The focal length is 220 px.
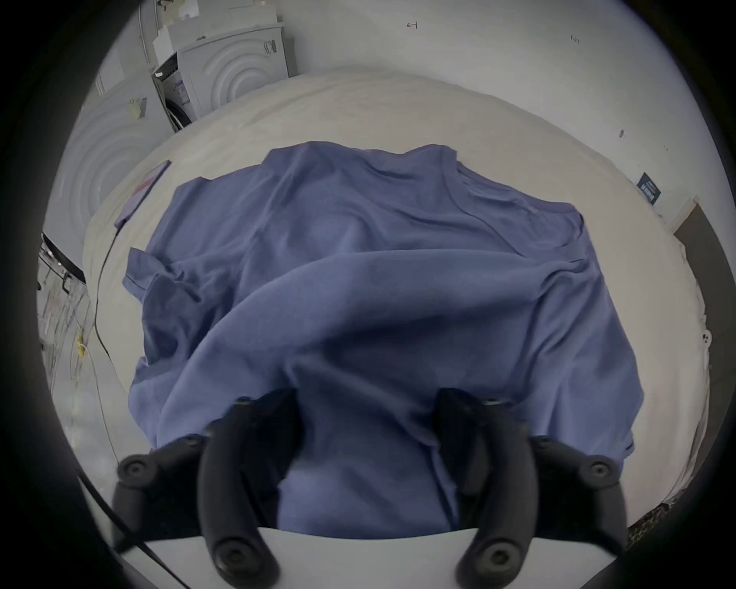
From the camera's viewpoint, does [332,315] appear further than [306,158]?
No

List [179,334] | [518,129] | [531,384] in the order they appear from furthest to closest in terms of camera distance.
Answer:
[518,129] > [531,384] > [179,334]

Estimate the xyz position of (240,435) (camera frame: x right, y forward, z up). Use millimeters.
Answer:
(-54, 68, -59)

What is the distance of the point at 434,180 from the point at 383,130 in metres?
0.119

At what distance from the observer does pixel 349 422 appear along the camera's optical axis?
131 mm

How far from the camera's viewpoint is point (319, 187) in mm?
169

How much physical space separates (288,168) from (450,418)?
0.793 ft

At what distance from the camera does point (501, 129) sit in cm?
25.9

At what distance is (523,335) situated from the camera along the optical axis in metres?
0.152

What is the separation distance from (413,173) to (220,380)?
0.241 metres

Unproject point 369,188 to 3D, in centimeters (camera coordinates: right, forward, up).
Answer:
(0.1, 16.9, 9.0)

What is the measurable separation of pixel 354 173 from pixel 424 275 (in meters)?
0.114

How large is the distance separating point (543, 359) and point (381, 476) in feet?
0.526

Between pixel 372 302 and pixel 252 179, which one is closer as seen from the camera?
pixel 372 302

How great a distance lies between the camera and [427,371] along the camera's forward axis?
14.5cm

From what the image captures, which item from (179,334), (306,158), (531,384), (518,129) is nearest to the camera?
(179,334)

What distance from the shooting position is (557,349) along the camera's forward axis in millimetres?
142

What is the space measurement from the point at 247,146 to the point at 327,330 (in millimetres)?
280

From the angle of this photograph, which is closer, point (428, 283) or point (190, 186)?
point (428, 283)

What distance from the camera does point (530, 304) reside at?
0.520 feet

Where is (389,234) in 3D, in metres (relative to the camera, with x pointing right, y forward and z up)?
(0.014, 0.146, 0.042)

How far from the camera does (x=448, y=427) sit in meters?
0.111

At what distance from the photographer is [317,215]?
157mm
